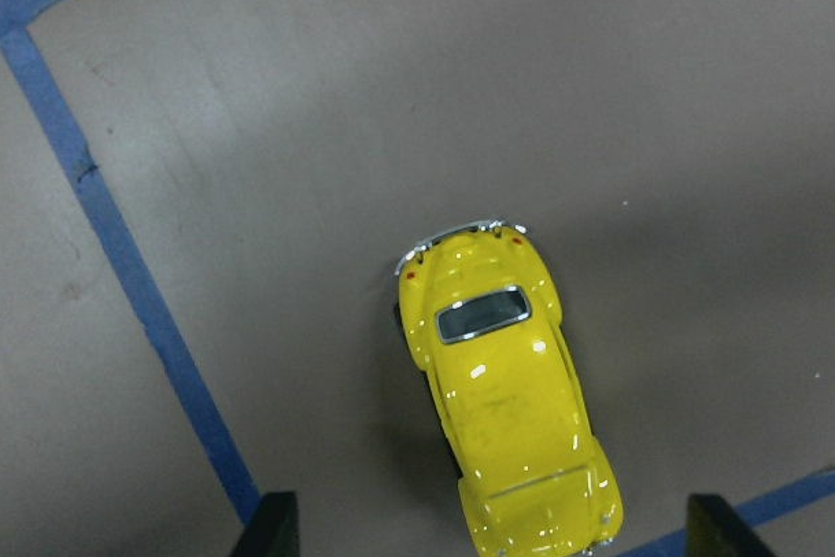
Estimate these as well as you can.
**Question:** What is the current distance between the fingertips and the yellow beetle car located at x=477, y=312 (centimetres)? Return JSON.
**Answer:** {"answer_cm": 5}

